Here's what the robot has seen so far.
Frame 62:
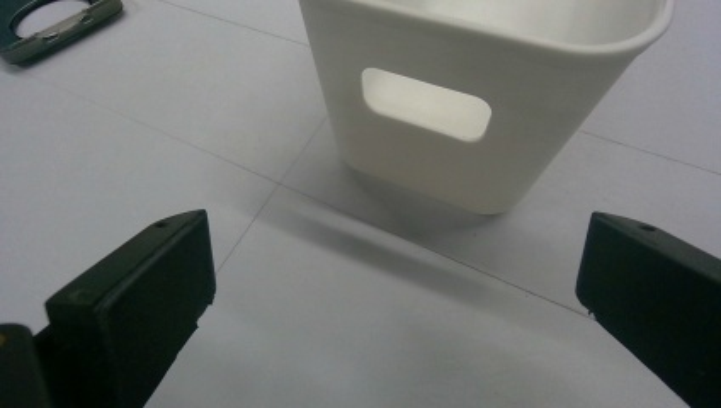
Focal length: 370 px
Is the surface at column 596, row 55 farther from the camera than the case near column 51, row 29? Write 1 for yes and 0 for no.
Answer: 0
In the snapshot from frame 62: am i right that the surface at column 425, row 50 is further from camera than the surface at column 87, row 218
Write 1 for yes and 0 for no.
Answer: 0
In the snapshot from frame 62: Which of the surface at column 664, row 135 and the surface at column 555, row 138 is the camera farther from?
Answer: surface at column 664, row 135
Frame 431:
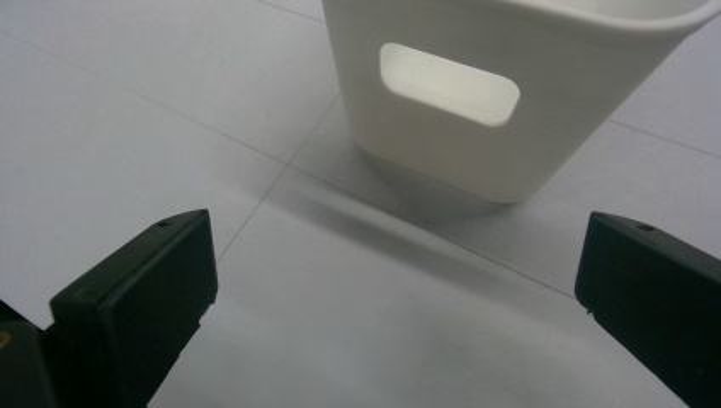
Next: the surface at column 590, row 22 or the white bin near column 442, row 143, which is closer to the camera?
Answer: surface at column 590, row 22
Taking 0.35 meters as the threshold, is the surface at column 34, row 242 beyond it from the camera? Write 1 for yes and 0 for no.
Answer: 0
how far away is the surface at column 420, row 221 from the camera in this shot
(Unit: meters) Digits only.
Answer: 0.16
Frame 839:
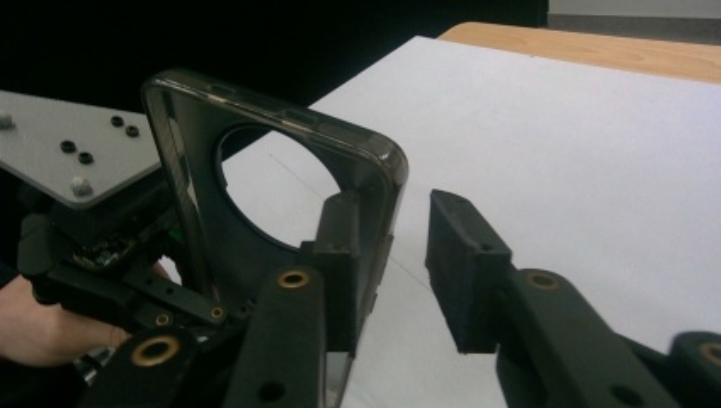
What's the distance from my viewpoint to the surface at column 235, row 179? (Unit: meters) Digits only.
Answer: 0.45
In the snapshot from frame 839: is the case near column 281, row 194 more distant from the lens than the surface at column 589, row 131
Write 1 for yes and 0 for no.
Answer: 1
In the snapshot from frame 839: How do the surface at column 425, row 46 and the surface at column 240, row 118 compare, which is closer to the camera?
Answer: surface at column 240, row 118
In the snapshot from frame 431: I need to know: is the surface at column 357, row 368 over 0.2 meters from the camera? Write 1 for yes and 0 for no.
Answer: 0
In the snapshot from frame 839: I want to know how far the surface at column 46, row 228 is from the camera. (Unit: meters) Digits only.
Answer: 0.16
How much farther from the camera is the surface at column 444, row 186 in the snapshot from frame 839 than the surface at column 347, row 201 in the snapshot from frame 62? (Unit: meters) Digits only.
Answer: 0.15
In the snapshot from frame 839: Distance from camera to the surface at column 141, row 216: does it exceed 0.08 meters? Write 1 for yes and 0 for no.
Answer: 1
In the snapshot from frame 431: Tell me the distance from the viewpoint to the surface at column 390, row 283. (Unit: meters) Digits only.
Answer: 0.15
